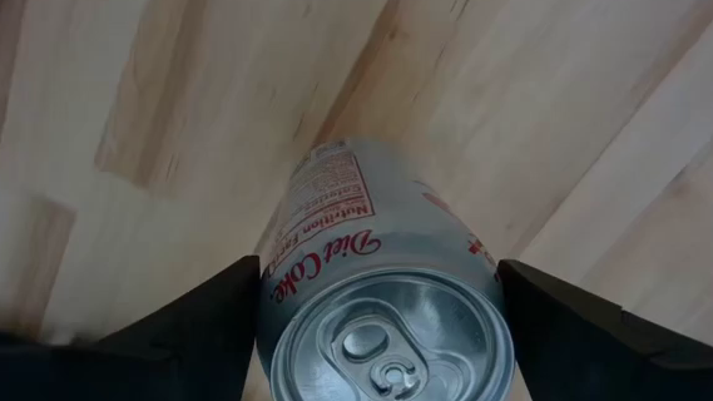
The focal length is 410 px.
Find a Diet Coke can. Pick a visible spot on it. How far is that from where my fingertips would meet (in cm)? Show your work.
Where the fingertips would meet: at (389, 281), depth ≈ 11.0 cm
Diet Coke can: at (381, 320), depth ≈ 8.7 cm
Forward = object depth - fingertip depth = 8.7 - 11.0 = -2.3 cm
Right of the fingertips ≈ -0.4 cm
Down from the fingertips ≈ 0.4 cm
Total distance = √(forward² + right² + down²) = √((-2.3)² + (-0.4)² + 0.4²) = 2.4 cm
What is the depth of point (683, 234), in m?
0.245
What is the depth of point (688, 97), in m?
0.210
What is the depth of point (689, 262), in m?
0.254
